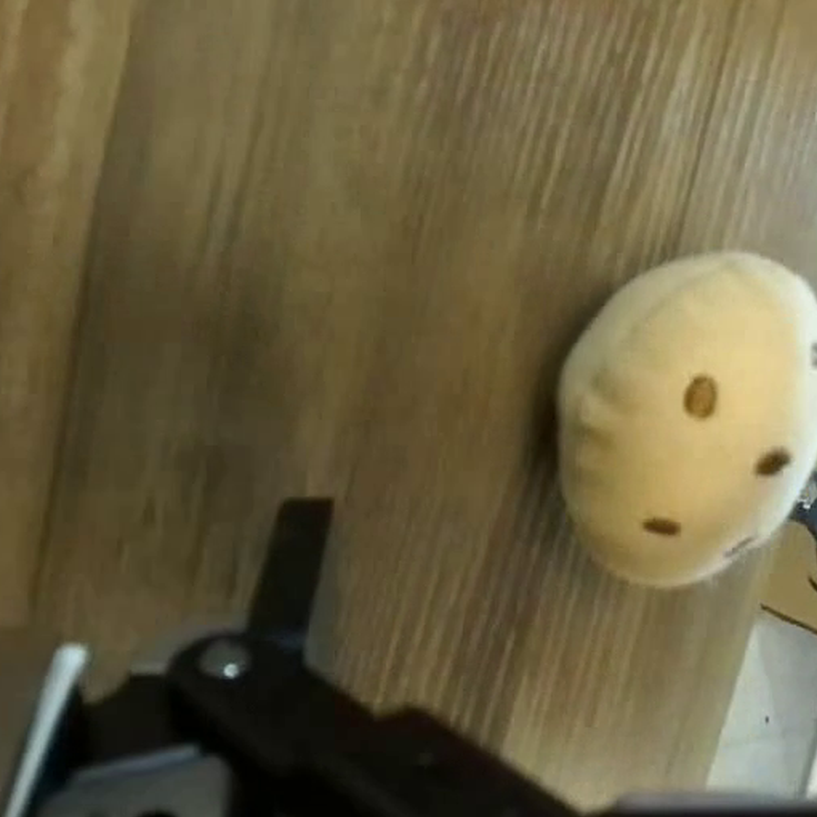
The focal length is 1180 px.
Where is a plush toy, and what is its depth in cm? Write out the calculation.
Pixel: (700, 369)
Endpoints: (698, 257), (698, 580)
Span in pixels = 580 − 257 = 323 px
Physical span ≈ 5.0 cm
Depth = focal length × physical span ÷ span in pixels = 1180 × 5.0 ÷ 323 = 18.3 cm
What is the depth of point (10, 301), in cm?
13.7
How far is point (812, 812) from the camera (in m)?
0.095
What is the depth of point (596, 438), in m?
0.174
